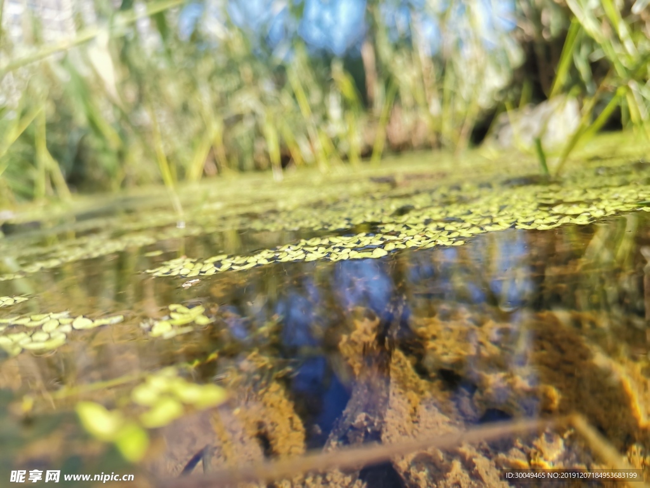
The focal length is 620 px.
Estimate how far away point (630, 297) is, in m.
0.12
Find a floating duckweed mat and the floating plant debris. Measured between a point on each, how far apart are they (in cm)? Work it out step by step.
Floating duckweed mat: pixel (148, 410), depth: about 10.7 cm
Floating plant debris: pixel (177, 321), depth: about 13.7 cm
Gap across the image: about 1.2 cm
Depth gap = 13.7 - 10.7 = 3.0 cm
Distance = sqrt(gap across the image^2 + depth gap^2) = sqrt(1.2^2 + 3.0^2) = 3.2 cm
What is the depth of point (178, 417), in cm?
10.5
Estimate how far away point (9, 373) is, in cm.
12.2
